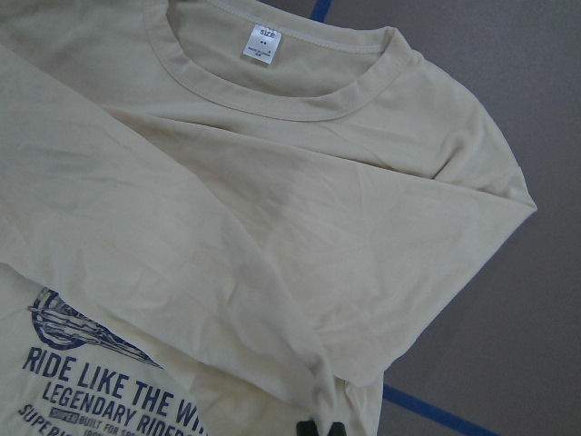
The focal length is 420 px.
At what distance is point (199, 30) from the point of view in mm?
301

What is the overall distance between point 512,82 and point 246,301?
246mm

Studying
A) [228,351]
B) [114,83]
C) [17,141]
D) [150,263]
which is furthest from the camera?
[114,83]

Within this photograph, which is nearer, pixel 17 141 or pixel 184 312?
pixel 184 312

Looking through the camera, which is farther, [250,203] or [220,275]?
[250,203]

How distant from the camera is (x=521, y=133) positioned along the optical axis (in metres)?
0.303

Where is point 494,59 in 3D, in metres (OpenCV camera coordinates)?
(0.146, -0.116, 0.303)

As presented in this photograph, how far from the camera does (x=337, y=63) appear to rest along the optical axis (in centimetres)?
30.2

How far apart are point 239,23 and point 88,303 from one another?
213mm

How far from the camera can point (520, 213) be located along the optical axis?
304mm

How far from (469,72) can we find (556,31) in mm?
70

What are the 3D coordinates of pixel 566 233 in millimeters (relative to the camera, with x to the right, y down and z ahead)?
(199, 10, 305)

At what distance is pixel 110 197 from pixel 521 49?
29.9 centimetres

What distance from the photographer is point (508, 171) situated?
303 millimetres

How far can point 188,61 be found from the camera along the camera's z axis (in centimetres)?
30.1

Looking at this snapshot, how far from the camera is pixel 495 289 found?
30.5 centimetres

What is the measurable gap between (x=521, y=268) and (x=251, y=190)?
20.3 cm

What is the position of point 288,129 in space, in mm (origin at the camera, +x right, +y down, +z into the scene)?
(-2, -65, 302)

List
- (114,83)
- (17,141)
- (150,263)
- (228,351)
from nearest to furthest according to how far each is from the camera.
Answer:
1. (228,351)
2. (150,263)
3. (17,141)
4. (114,83)

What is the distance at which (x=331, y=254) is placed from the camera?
11.98 inches

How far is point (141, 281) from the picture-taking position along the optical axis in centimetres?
23.5

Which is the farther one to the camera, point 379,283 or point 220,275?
point 379,283

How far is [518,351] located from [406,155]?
0.165m
